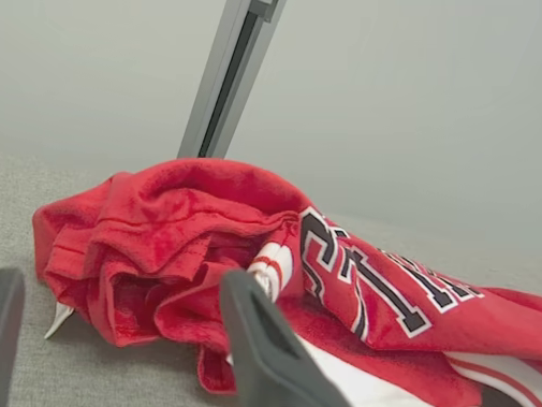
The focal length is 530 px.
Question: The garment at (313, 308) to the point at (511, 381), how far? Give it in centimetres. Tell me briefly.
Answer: 10.3 cm

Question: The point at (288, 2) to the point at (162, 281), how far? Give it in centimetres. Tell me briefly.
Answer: 56.4 cm

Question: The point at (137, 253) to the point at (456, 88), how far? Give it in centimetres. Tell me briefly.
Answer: 71.7 cm

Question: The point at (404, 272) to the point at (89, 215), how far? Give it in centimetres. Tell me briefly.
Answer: 16.3 cm

